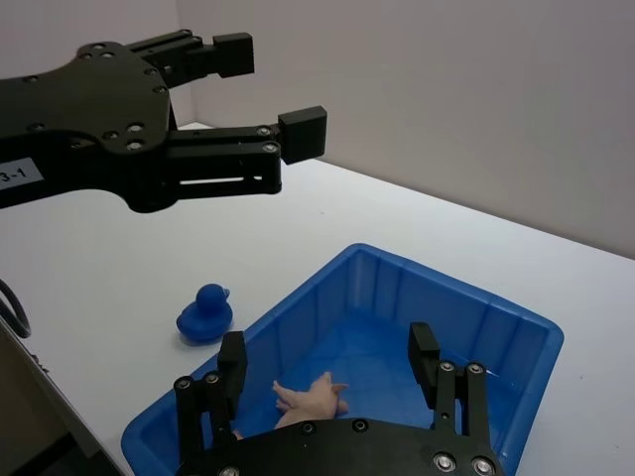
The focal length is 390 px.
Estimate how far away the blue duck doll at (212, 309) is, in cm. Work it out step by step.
True span ≈ 5.5 cm
Edge pixels: (189, 340), (228, 290)
Span in pixels = √((228 - 189)² + (340 - 290)²) = 63 px
Distance from the camera = focal length · true span / span in pixels = 390 · 5.5 / 63 = 34.0 cm
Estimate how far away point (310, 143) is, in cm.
15.1
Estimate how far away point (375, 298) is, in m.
0.367
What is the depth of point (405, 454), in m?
0.102
